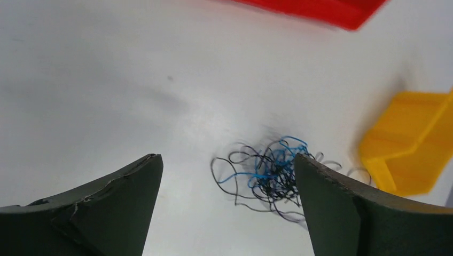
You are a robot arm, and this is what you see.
To tow the yellow bin at 406,144 closer to the centre of the photo, which side of it should the rope be tied to, left or right?
Left.
Would turning the camera left swing it away from or toward the yellow bin at 406,144?
Away from.
